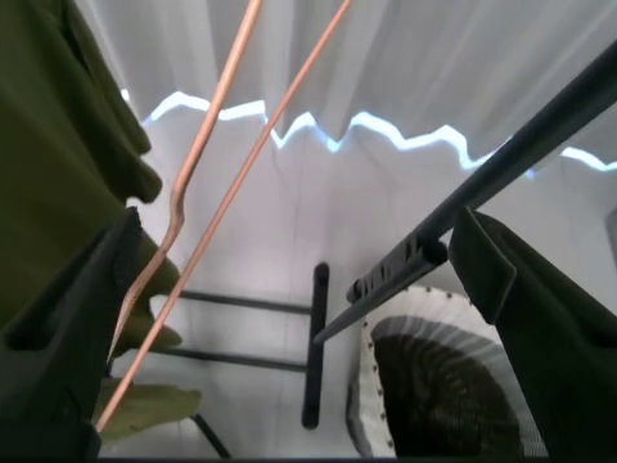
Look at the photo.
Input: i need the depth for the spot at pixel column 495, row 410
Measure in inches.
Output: approximately 36.3 inches
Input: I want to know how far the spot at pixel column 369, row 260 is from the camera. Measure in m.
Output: approximately 1.148 metres
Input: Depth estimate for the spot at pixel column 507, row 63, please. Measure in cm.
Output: approximately 99.4 centimetres
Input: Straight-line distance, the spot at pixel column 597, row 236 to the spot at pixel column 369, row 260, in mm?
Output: approximately 689 millimetres
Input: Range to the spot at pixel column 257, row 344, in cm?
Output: approximately 103.2 centimetres
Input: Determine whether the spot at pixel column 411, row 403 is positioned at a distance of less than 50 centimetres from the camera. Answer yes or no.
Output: no
